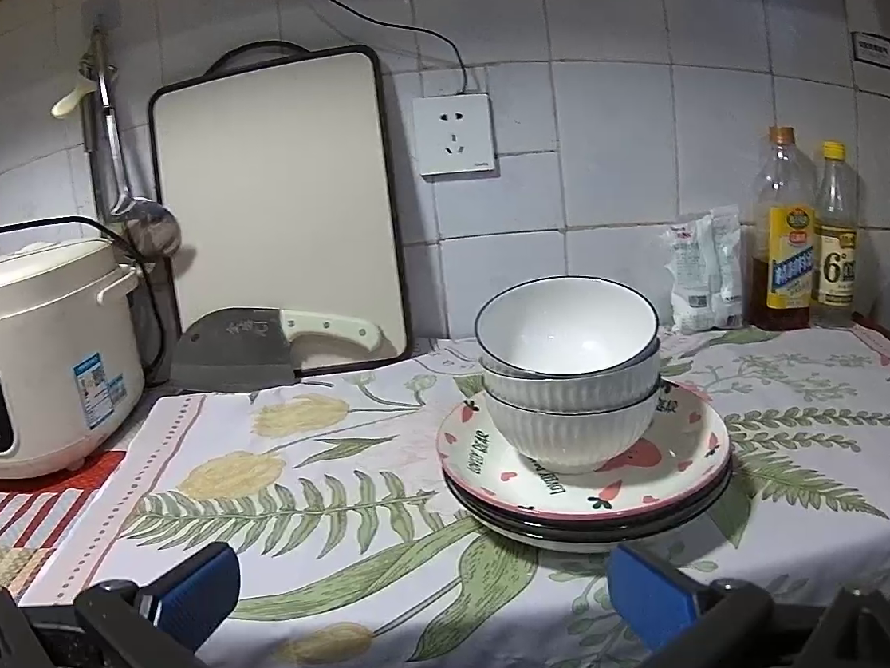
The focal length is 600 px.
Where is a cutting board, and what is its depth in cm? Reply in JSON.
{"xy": [273, 174], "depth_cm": 61.1}
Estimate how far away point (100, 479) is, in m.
0.511
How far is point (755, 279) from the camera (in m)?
0.666
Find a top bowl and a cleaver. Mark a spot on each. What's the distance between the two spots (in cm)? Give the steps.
Top bowl: at (552, 326), depth ≈ 40.7 cm
Cleaver: at (233, 350), depth ≈ 65.2 cm
Difference in the image plane ≈ 30.2 cm
Depth difference = 65.2 - 40.7 = 24.5 cm
Straight-line distance = sqrt(difference in the image plane^2 + depth difference^2) = sqrt(30.2^2 + 24.5^2) = 38.9 cm
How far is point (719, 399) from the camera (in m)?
0.512
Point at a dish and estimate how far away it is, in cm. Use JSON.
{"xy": [680, 455], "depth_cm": 38.4}
